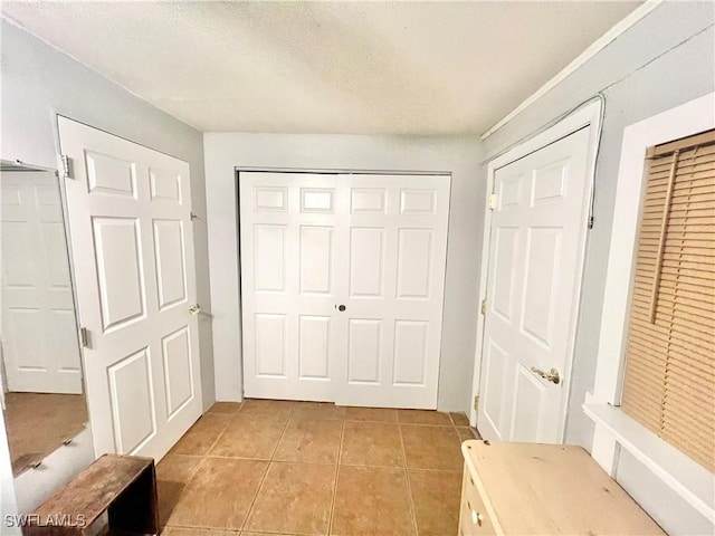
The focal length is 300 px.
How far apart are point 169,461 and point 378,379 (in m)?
1.54

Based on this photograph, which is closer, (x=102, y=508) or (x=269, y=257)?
(x=102, y=508)

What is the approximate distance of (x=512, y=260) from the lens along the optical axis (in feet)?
5.88

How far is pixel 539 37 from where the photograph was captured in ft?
3.60

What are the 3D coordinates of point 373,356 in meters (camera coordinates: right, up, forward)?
(0.14, -0.75, 2.55)

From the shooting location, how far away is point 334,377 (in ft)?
8.51

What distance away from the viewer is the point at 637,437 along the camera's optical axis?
34.8 inches

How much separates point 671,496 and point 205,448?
2339 mm

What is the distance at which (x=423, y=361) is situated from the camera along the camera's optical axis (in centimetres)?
253

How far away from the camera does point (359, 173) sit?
2.36 m

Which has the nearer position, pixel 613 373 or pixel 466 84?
pixel 613 373

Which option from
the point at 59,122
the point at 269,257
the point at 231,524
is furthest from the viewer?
the point at 269,257

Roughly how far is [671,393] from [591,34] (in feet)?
3.94

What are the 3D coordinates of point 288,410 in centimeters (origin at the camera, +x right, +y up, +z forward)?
(-57, -119, 253)

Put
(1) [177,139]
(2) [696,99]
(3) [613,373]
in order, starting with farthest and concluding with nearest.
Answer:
(1) [177,139] > (3) [613,373] > (2) [696,99]

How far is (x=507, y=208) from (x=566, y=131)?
1.96 feet

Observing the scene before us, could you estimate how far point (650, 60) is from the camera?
0.92m

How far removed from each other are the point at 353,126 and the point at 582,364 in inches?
74.3

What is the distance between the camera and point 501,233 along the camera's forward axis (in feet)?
6.43

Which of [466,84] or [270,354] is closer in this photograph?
[466,84]

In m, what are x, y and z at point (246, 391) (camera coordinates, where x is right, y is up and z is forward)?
(-0.98, -1.08, 2.66)

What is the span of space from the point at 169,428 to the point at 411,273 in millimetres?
2013

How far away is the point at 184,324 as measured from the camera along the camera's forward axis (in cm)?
215
